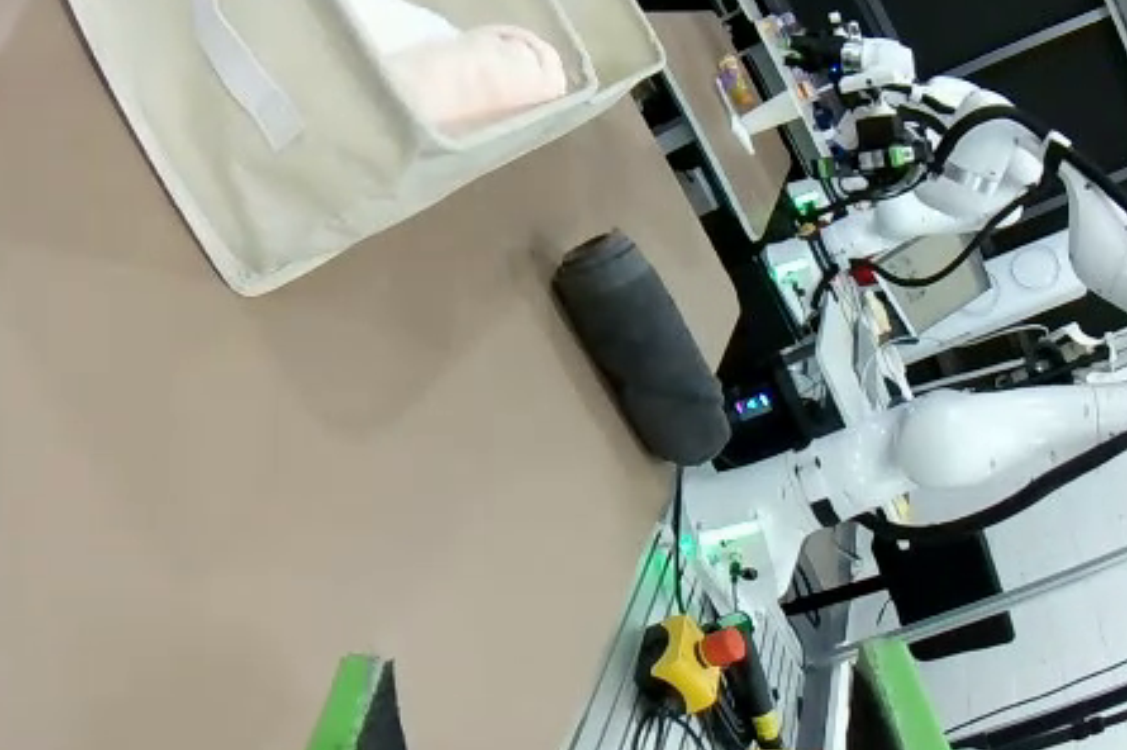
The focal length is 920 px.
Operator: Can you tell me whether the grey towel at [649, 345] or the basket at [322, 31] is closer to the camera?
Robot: the basket
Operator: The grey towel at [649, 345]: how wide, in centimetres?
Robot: around 8.5 cm
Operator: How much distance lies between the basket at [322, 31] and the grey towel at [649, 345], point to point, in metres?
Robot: around 0.420 m
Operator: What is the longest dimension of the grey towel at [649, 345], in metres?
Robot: around 0.210 m
